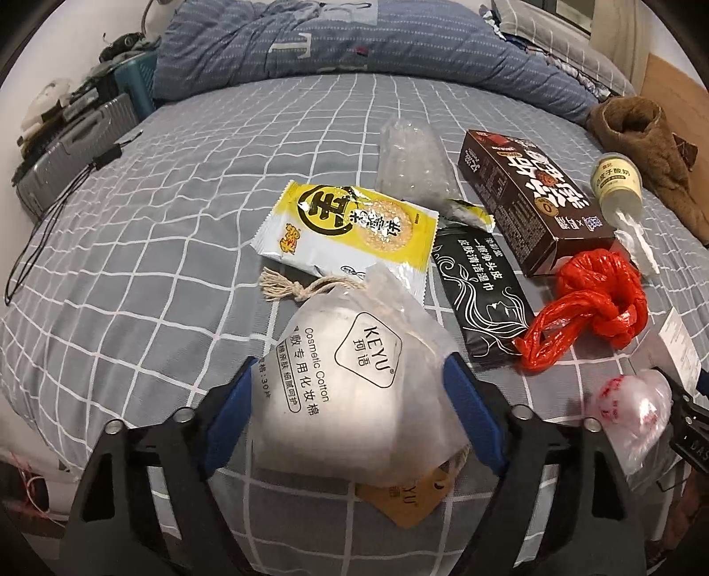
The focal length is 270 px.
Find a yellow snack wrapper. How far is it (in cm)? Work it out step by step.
Location: (349, 231)
Edges: (270, 212), (430, 257)
Apparent size = √((430 − 270)² + (257 − 212)²) = 166 px
True size ≈ 10.9 cm
Distance = focal length × true size ÷ apparent size = 270 × 10.9 ÷ 166 = 17.7 cm
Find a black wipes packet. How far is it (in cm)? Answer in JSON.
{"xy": [482, 292], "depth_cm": 16.3}
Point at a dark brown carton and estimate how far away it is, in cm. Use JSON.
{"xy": [531, 195], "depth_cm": 16.0}
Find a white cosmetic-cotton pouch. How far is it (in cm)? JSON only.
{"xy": [354, 390], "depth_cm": 9.7}
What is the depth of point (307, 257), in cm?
15.9
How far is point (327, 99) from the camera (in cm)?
43.2
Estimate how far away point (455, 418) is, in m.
0.100
